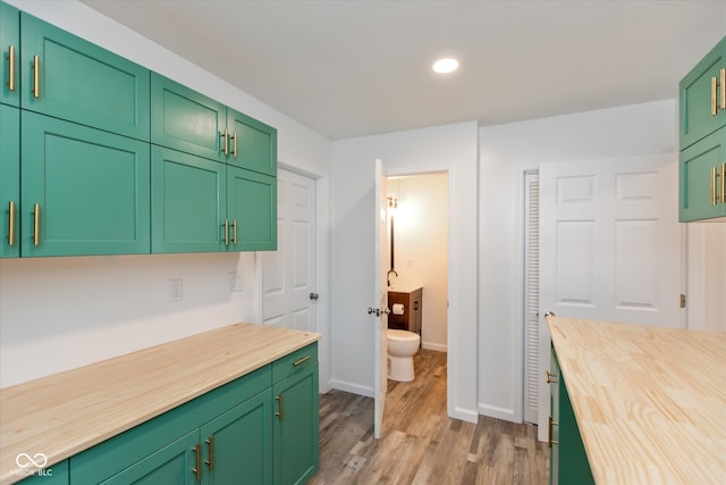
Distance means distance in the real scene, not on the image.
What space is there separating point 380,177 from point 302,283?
1.20 meters

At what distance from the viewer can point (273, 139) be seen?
82.9 inches

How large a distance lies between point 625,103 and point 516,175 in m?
0.83

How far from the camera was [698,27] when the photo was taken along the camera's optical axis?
5.09 feet

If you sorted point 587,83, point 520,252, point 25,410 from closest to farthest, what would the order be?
point 25,410
point 587,83
point 520,252

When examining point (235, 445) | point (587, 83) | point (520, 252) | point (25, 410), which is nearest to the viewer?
point (25, 410)

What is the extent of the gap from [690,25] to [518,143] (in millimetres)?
1220

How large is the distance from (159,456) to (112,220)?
0.87 m

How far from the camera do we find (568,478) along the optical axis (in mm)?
1300

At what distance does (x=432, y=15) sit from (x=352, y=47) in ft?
1.42

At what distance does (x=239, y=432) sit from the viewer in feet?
4.80

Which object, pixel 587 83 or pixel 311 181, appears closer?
pixel 587 83

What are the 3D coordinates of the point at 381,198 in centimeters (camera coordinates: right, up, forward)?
(14, 33, 251)

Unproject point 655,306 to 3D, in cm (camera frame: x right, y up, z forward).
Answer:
(196, -43, 224)

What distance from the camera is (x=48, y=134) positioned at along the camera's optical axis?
1112mm

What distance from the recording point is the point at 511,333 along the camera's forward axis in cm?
271

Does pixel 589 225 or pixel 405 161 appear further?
pixel 405 161

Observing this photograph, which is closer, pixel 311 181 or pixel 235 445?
pixel 235 445

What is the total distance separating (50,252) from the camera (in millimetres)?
1115

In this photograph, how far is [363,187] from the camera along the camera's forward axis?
3.14 m

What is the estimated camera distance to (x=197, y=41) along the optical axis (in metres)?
1.69

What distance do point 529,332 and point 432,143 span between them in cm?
174

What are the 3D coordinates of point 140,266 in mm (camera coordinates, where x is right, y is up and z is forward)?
(-1114, -119, 1667)
